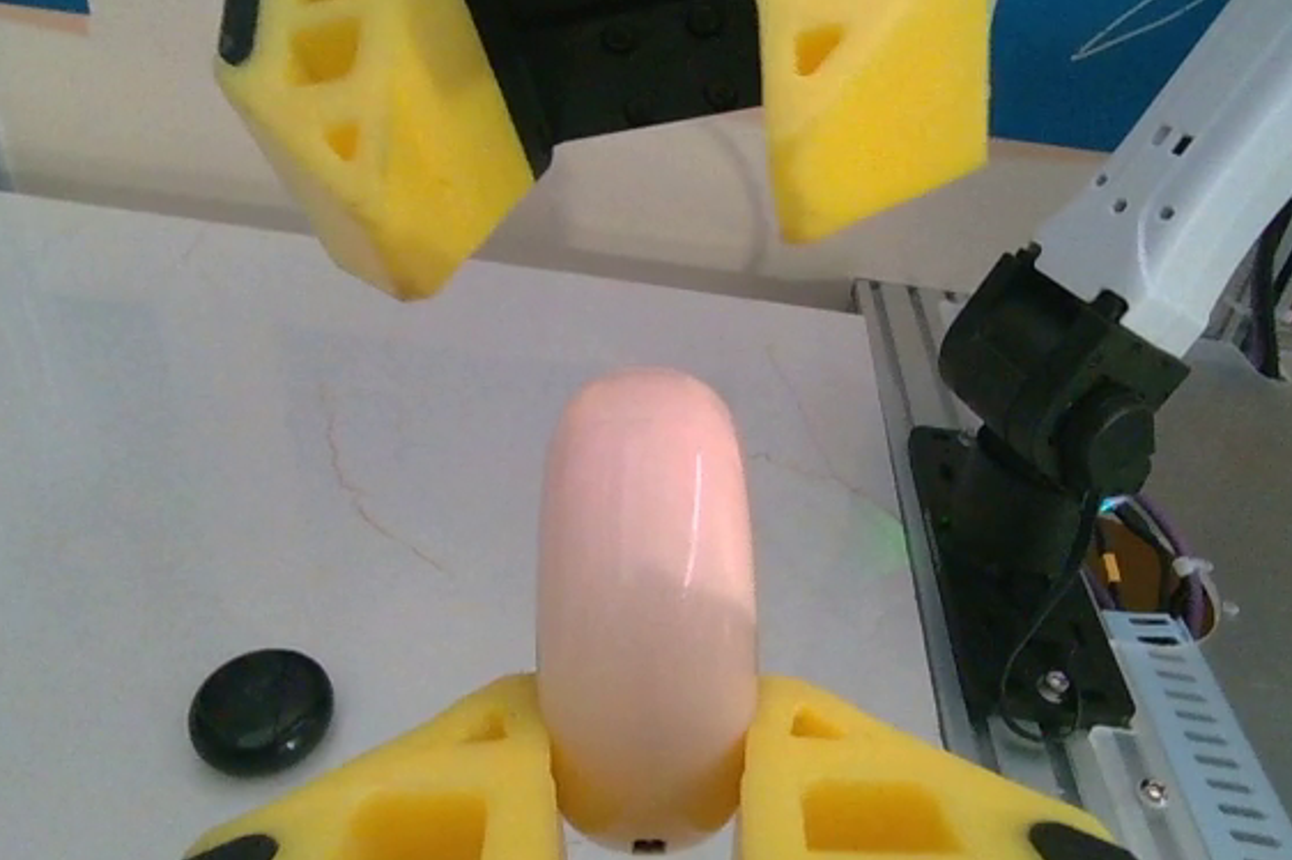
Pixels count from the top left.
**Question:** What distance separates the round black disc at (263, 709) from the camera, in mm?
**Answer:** 321 millimeters.

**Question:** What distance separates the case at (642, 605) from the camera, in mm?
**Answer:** 73 millimeters.

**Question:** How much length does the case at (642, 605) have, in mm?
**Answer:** Roughly 43 millimeters at its longest.

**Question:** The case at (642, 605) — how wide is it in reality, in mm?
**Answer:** Close to 19 millimeters.

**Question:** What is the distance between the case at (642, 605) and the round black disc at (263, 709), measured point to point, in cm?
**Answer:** It's about 29.8 centimeters.

